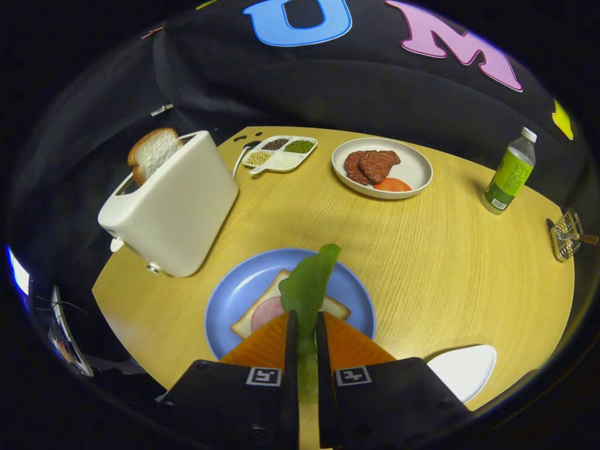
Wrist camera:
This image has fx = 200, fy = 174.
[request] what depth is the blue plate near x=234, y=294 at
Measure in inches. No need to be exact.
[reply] Maybe 10 in.
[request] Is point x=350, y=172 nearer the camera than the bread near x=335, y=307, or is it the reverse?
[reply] The bread near x=335, y=307, by the look of it.
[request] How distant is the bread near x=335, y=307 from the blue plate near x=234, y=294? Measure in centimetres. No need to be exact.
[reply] roughly 13 cm
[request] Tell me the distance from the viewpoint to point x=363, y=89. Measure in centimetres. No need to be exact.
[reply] Depth: 41 cm.
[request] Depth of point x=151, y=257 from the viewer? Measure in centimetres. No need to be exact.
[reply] About 23 cm from the camera.
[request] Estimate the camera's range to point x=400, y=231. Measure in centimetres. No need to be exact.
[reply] The depth is 28 cm.
